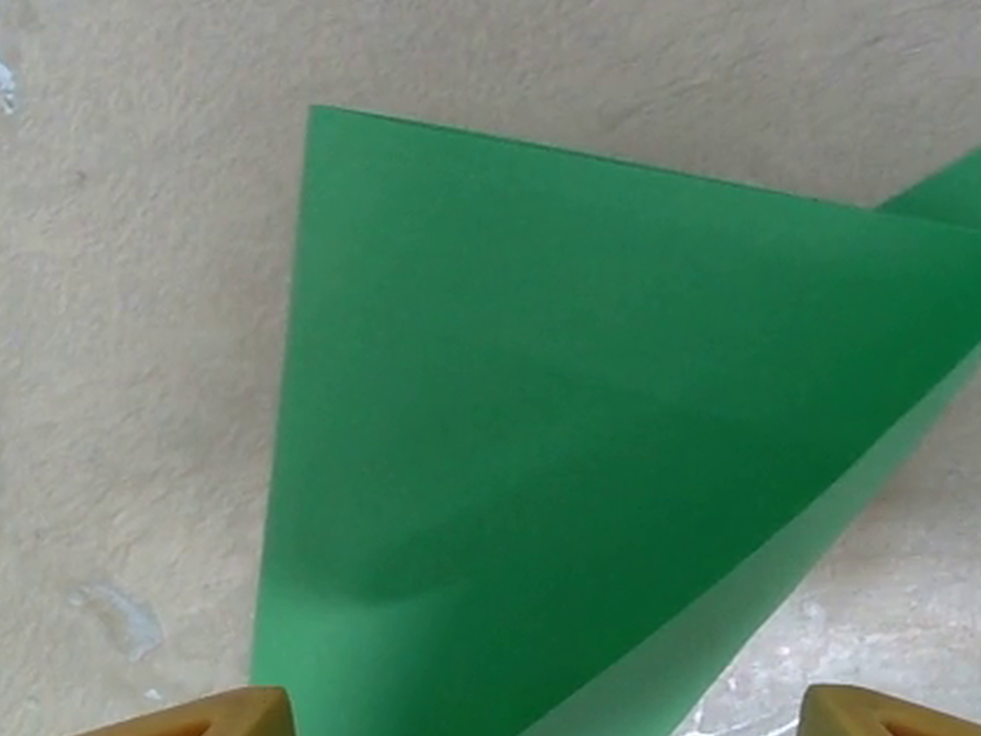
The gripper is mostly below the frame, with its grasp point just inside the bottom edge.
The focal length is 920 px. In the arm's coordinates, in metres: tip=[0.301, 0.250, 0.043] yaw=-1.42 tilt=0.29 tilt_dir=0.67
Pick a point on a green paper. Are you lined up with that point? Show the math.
Green paper: pixel (596, 393)
Going straight down, the gripper lands at: (580, 611)
Offset right in the picture ≈ 0.002 m
Offset up in the picture ≈ 0.029 m
Picture right, in the arm's axes = (cos(yaw), sin(yaw)) = (cos(-1.42), sin(-1.42)) = (0.150, -0.989)
Picture up, in the arm's axes = (-sin(yaw), cos(yaw)) = (0.989, 0.150)
Move = offset right × picture right + offset up × picture up = 0.002 × (0.150, -0.989) + 0.029 × (0.989, 0.150) = (0.029, 0.002) m
New position = tip + move = (0.301, 0.250) + (0.029, 0.002) = (0.330, 0.252) m
Distance to move = √(0.029² + 0.002²) = 0.029 m
Lined up (within 0.02 m)? 0.029 ≥ 0.02, so no
